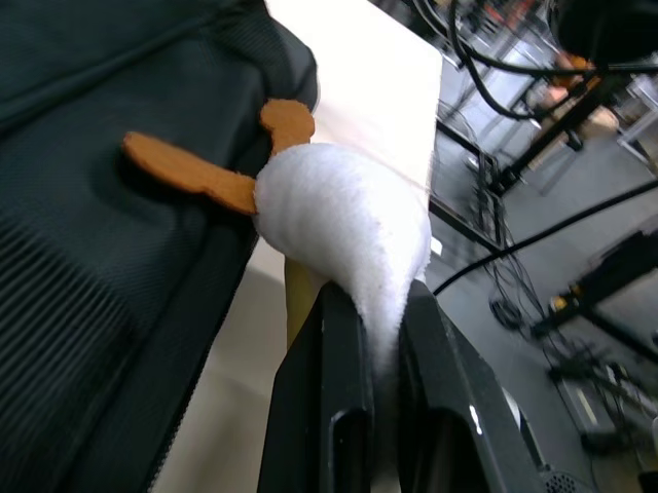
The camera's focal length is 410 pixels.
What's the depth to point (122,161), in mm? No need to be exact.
It's 99 mm away.
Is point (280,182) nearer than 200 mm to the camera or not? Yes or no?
yes
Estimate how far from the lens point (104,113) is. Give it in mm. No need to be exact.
Around 103 mm.
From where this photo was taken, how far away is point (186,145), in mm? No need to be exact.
Close to 114 mm.
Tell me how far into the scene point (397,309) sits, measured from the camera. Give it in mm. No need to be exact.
Point (397,309) sits about 67 mm away.
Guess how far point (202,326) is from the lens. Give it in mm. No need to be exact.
Somewhere near 97 mm.
